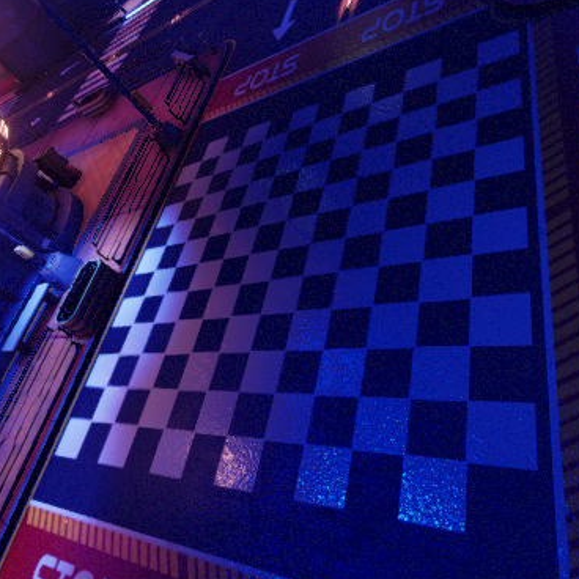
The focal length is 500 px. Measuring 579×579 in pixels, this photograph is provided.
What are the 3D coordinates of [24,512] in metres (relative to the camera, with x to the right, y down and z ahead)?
(-6.51, 5.36, 12.31)

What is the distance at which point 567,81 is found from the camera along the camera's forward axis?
1039cm

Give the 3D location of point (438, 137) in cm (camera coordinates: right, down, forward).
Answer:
(333, -351, 1150)

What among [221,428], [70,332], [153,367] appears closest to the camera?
[221,428]

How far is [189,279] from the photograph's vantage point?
45.1 ft

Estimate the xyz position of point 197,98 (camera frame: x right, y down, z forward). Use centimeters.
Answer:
(-380, -784, 1961)

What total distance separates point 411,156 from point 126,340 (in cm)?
886

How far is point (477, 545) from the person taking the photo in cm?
719

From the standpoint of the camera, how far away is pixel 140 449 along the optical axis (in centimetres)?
1134

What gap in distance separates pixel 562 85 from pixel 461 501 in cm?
826

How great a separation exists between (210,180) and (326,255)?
6.41 m

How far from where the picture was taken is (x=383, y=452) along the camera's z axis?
8472mm

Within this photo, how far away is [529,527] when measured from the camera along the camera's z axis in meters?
7.00

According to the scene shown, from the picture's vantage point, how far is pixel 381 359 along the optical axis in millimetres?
9341

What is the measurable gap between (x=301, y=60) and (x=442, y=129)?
25.2ft

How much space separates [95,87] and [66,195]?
14198mm

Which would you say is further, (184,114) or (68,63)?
(68,63)

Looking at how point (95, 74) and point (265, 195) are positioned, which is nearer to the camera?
point (265, 195)

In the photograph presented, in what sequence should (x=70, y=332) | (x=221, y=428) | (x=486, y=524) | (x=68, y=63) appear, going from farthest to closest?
(x=68, y=63) > (x=70, y=332) > (x=221, y=428) > (x=486, y=524)

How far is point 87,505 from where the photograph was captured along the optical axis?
1130 centimetres

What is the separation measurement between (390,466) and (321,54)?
532 inches

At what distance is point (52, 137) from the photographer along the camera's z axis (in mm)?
28589
